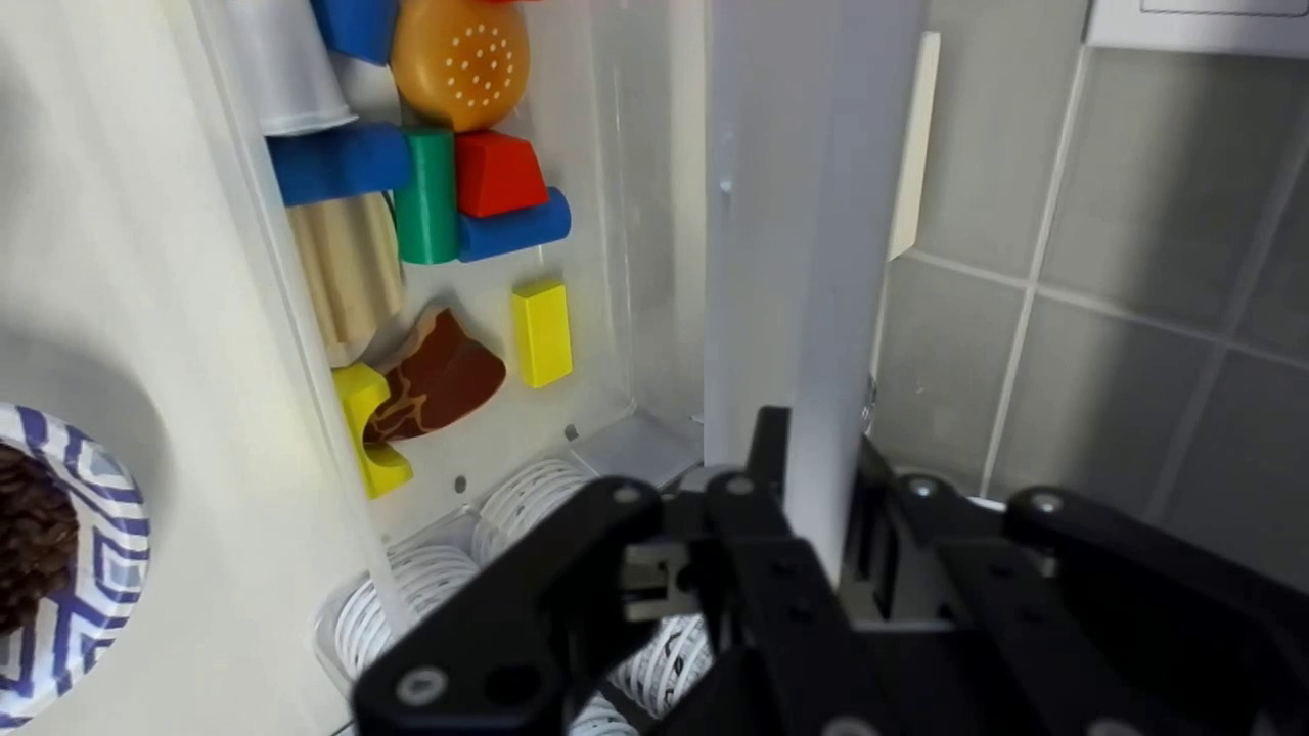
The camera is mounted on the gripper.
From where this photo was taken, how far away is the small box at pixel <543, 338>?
Approximately 0.441 metres

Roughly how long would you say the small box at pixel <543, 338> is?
Approximately 0.062 metres

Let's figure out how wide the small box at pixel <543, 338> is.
Approximately 0.033 metres

